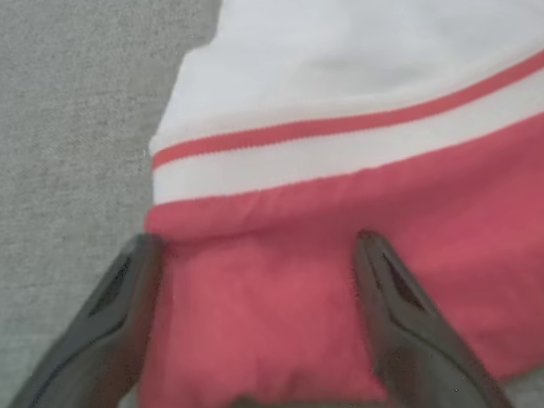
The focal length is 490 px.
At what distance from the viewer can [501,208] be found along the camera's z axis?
97 mm

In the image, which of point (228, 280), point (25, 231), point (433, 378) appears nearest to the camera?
point (433, 378)

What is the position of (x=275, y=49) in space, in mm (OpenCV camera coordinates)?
(1, -37, 118)

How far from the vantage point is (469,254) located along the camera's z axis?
0.094 metres

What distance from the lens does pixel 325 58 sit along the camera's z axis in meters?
0.113

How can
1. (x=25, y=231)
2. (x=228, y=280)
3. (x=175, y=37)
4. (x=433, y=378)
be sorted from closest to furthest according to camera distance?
(x=433, y=378) < (x=228, y=280) < (x=25, y=231) < (x=175, y=37)

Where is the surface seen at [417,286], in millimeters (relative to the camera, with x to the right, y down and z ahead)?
(25, 14, 87)

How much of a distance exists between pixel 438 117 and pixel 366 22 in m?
0.034

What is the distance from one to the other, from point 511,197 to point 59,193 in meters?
0.104

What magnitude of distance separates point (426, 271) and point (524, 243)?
0.71 inches

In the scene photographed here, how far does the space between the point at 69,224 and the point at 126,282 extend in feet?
0.124

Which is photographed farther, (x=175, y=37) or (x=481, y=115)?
(x=175, y=37)

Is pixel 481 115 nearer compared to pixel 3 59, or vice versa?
pixel 481 115

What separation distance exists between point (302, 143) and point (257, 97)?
1.6 centimetres

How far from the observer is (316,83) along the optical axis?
110mm

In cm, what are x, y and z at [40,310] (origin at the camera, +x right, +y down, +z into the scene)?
(-5.0, 2.3, 10.4)

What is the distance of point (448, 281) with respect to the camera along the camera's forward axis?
0.303 ft

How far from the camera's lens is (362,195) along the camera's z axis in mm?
97

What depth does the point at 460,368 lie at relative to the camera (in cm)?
7.2

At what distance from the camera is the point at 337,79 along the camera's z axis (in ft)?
0.363

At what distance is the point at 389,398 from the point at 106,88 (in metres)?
0.117

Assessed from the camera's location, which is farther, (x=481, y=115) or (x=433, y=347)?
(x=481, y=115)

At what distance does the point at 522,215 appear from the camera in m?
0.095
